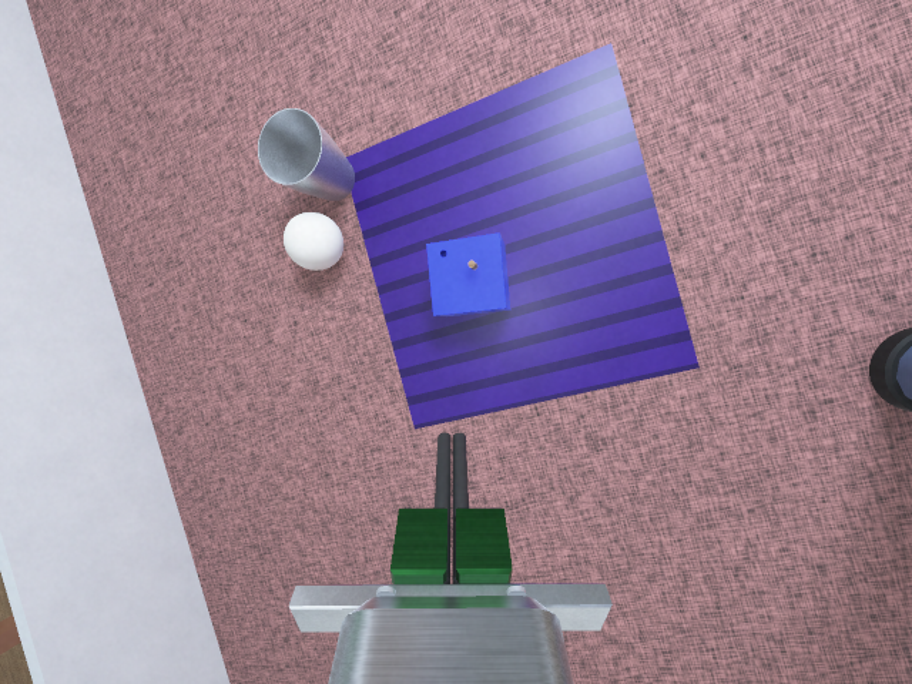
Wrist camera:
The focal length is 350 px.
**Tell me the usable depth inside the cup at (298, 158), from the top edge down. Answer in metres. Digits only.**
0.093

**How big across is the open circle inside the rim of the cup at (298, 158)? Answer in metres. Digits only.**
0.082

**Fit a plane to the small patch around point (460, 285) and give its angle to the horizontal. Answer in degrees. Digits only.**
0

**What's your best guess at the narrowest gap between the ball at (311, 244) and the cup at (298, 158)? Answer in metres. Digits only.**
0.020

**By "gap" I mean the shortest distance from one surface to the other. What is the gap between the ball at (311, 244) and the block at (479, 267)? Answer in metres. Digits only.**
0.127

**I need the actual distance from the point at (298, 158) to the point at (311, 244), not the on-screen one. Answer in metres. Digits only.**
0.129

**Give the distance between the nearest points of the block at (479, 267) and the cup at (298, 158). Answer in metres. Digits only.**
0.147

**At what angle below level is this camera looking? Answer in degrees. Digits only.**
77

